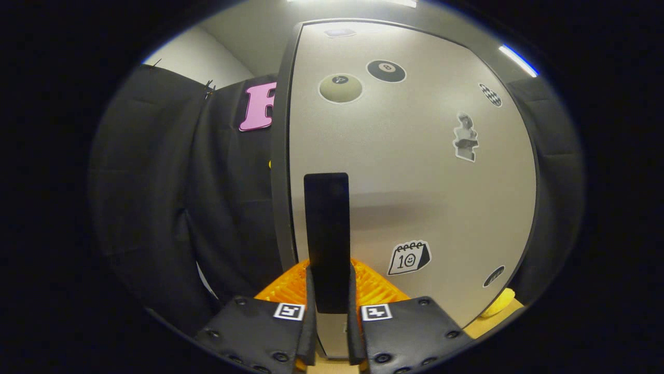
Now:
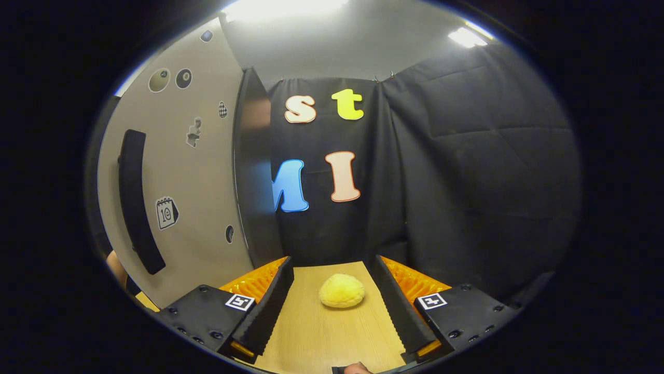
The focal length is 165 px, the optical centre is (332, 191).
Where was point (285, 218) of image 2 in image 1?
hidden
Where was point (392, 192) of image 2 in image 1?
hidden
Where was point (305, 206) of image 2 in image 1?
hidden
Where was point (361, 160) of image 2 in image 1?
hidden
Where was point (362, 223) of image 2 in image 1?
hidden
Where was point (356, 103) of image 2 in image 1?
hidden
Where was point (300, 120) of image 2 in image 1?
hidden
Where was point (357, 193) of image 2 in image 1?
hidden
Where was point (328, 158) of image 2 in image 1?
hidden
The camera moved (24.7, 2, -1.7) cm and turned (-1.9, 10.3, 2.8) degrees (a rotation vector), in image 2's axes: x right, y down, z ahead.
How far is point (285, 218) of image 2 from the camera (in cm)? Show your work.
Same point in image 1: hidden, so can't triangulate
Estimated depth ≈ 83.6 cm
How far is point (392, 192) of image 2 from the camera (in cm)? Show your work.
Same point in image 1: hidden, so can't triangulate
Estimated depth ≈ 87.2 cm
